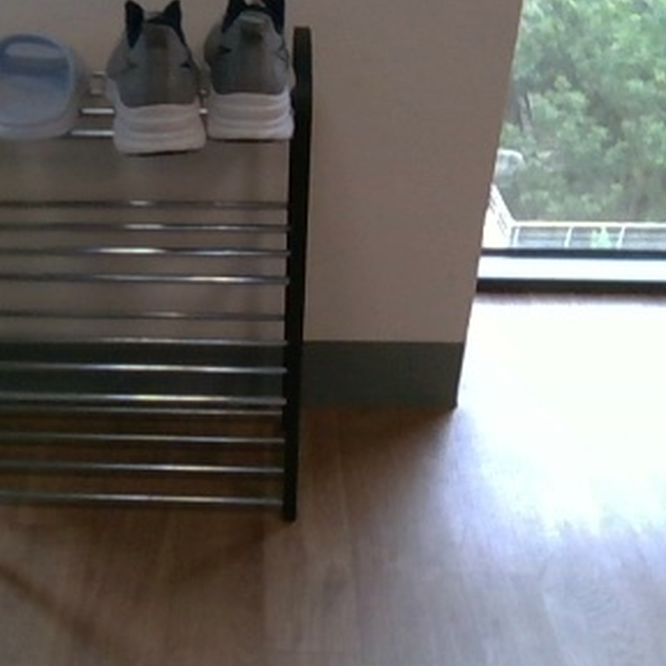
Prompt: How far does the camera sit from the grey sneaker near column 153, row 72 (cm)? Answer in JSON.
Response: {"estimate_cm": 89}

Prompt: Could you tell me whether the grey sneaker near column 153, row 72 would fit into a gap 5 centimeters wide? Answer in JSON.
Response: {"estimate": false}

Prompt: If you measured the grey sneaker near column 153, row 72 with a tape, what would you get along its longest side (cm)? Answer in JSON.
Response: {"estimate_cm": 13}

